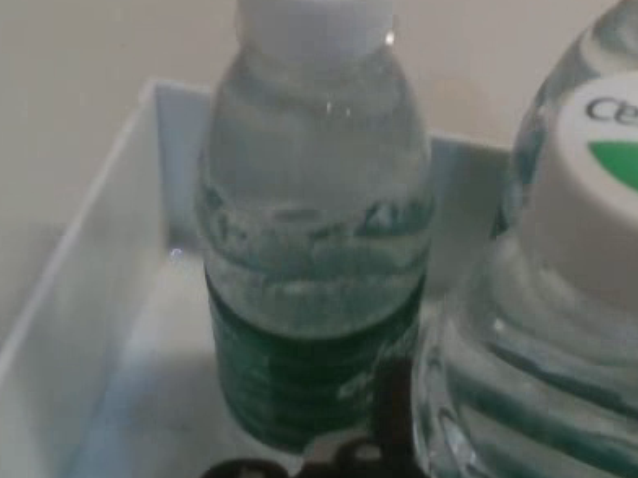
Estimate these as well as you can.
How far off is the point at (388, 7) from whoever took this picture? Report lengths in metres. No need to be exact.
0.19 metres
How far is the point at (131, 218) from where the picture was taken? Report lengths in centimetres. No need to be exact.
33 centimetres
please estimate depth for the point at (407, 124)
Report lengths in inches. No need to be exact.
9 inches
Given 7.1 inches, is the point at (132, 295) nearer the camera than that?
no
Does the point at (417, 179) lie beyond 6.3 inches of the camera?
yes
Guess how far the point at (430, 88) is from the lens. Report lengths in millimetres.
444 millimetres
